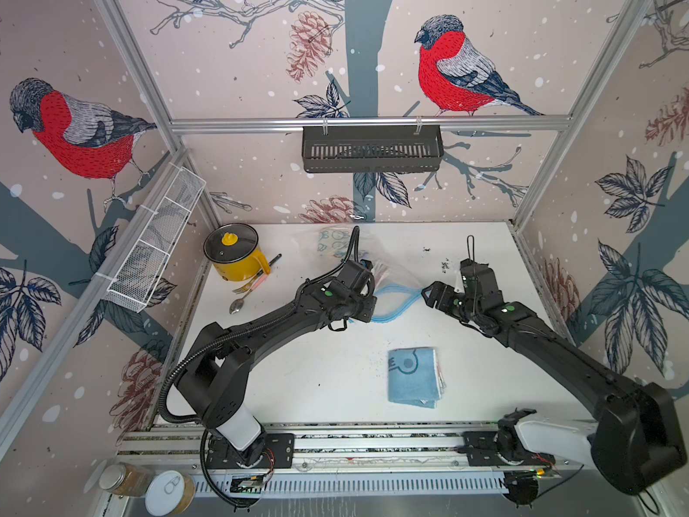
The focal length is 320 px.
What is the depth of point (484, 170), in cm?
110.3
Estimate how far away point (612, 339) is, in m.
0.81
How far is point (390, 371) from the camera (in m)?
0.86
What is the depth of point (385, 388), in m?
0.83
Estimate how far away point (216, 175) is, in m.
1.10
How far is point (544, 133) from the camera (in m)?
0.99
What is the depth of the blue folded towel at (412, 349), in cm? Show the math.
Edges: (388, 349), (435, 349)
Physical size: about 12.9 cm
Size in pixels = 435 - 388 = 47 px
Depth = focal length * physical size / size in pixels = 320 * 12.9 / 47 = 87.8 cm
